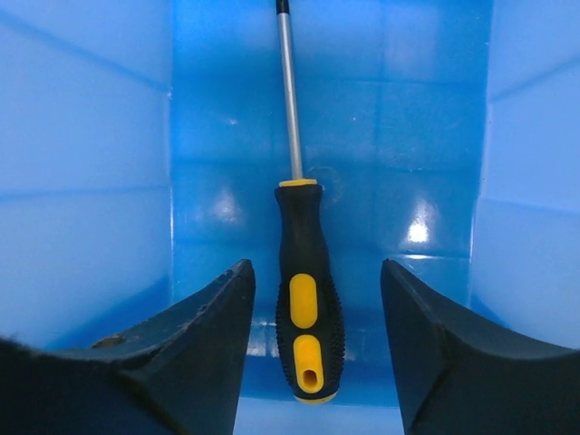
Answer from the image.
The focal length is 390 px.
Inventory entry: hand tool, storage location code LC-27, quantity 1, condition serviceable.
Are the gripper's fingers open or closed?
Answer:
Open
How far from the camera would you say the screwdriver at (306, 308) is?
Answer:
Approx. 138 mm
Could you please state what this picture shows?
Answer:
The picture shows a wrist-camera view of a screwdriver with a black and yellow handle resting on the bottom of a blue bin, with two dark gripper fingers at the lower edge.
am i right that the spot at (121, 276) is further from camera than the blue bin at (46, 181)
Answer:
Yes
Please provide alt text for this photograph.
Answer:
A black and yellow screwdriver lies in a blue bin beneath a pair of dark gripper fingers.
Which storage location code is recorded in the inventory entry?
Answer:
The recorded storage location code is LC-27.
